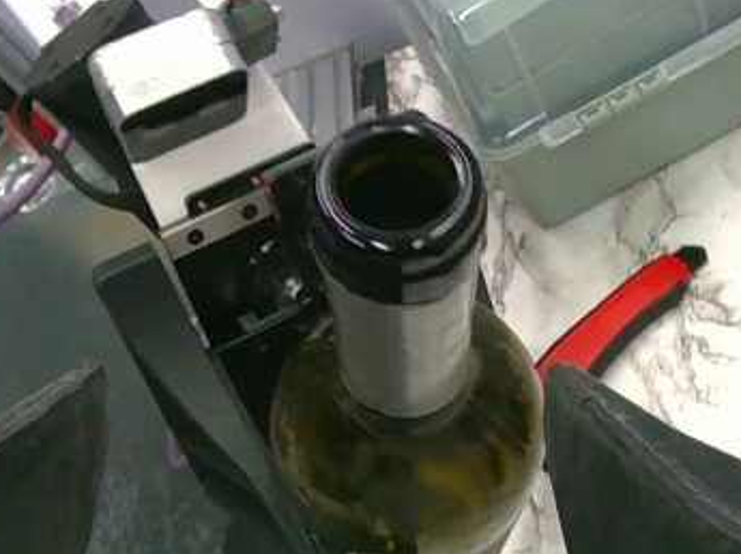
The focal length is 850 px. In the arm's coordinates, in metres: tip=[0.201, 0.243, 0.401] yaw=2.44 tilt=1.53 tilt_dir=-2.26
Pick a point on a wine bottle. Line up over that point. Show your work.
Wine bottle: pixel (404, 432)
Spot straight below the gripper: (456, 514)
Error right in the image ≈ -0.003 m
Error up in the image ≈ 0.012 m
Image right, in the arm's axes = (cos(yaw), sin(yaw)) = (cos(2.44), sin(2.44)) = (-0.764, 0.645)
Image up, in the arm's axes = (-sin(yaw), cos(yaw)) = (-0.645, -0.764)
Move = error right × image right + error up × image up = -0.003 × (-0.764, 0.645) + 0.012 × (-0.645, -0.764) = (-0.005, -0.011) m
Goal = tip + move = (0.201, 0.243) + (-0.005, -0.011) = (0.196, 0.232) m
Distance to move = √((-0.005)² + (-0.011)²) = 0.012 m
Lined up already (within 0.02 m)? 0.012 < 0.02, so yes
